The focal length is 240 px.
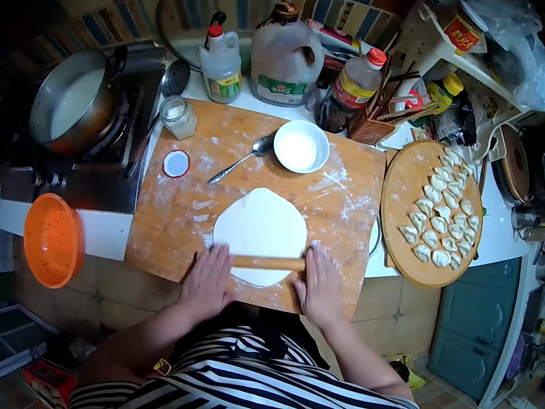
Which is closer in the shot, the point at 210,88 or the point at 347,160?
the point at 210,88

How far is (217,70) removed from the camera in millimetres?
423

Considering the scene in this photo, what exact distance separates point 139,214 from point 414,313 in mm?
1726

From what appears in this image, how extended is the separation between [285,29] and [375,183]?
15.85 inches

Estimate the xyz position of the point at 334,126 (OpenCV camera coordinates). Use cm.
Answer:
(14.5, -18.1, 52.2)

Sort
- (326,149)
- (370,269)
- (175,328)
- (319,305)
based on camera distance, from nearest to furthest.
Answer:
(175,328) → (319,305) → (326,149) → (370,269)

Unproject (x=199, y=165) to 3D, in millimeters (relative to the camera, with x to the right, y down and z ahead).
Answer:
(-165, -89, 514)

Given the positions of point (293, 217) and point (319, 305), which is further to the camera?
point (293, 217)

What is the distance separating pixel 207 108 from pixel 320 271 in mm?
456

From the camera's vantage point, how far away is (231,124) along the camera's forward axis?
0.531m

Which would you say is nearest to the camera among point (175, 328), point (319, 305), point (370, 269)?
point (175, 328)

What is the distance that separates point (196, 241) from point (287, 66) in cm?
41.4

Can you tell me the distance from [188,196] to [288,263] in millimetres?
262

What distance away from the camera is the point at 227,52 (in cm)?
39.9

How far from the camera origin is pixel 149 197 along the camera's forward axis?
496mm

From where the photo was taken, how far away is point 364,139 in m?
0.544

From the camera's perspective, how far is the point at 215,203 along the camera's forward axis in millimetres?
507

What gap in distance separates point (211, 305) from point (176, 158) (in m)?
0.332

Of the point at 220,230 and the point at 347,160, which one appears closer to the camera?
the point at 220,230

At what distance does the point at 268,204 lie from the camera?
0.512 meters

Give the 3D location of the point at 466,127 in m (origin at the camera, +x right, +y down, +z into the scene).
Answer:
(0.533, -0.208, 0.456)

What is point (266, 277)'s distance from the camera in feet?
1.596

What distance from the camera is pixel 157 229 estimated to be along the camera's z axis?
490mm
